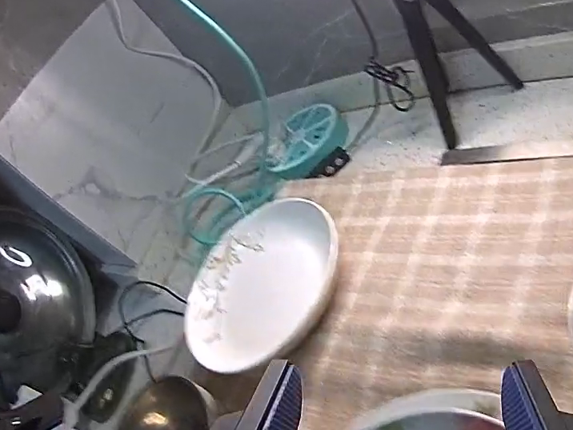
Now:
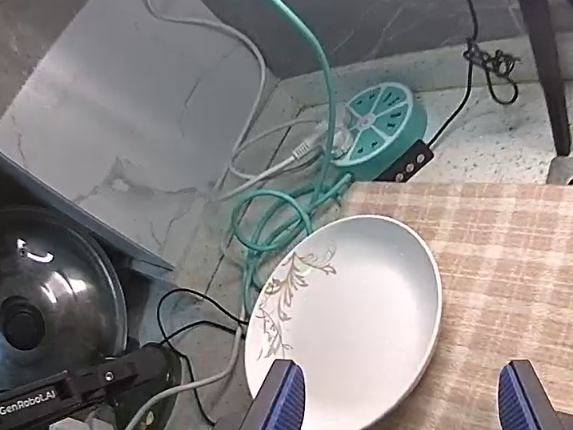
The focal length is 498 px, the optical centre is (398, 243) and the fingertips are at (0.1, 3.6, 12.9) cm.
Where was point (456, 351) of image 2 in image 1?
[349, 296]
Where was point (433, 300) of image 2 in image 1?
[331, 258]
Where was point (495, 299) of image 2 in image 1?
[381, 254]
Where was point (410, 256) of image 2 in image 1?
[318, 228]
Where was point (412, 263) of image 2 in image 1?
[319, 233]
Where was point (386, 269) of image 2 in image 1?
[300, 242]
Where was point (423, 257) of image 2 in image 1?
[326, 227]
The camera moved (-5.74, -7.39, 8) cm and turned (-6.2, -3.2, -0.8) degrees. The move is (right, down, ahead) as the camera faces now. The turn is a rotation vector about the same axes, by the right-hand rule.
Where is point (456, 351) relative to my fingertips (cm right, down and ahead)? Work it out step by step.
Same point in image 1: (349, 296)
Lens distortion: small
Without the rotation = (349, 296) rotated by (6.2, 3.2, 0.8) degrees = (377, 241)
Shift in y = 241 - 351 = -110 px
Pixels from centre = 241 - 243 = -2 px
Depth = (focal length * move down - pixels from centre * move ahead) / shift = (498 * (-7.39) - (-2) * 8) / (-110) = (-3680.22 - (-16)) / (-110) = -3664.22 / (-110) = 33.3 cm
Right of the camera: about 3.9 cm
Down from the camera: about 7.4 cm
Offset = (right, down, depth) - fingertips = (3.9, 7.4, 33.3) - (0.1, 3.6, 12.9) = (3.8, 3.8, 20.4) cm
Would the fingertips close on that exact spot? no
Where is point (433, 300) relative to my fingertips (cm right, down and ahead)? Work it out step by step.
Same point in image 1: (331, 258)
Lens distortion: small
Without the rotation = (331, 258) rotated by (6.2, 3.2, 0.8) degrees = (359, 203)
Shift in y = 203 - 300 = -97 px
Pixels from centre = 203 - 243 = -40 px
Depth = (focal length * move down - pixels from centre * move ahead) / shift = (498 * (-7.39) - (-40) * 8) / (-97) = (-3680.22 - (-320)) / (-97) = -3360.22 / (-97) = 34.6 cm
Right of the camera = (x - centre x) * depth / focal length = (433 - 398) * 34.6 / 498 = 2.4 cm
Down from the camera = (y - centre y) * depth / focal length = (300 - 243) * 34.6 / 498 = 4.0 cm
Offset = (right, down, depth) - fingertips = (2.4, 4.0, 34.6) - (0.1, 3.6, 12.9) = (2.3, 0.4, 21.7) cm
Would the fingertips close on that exact spot? no
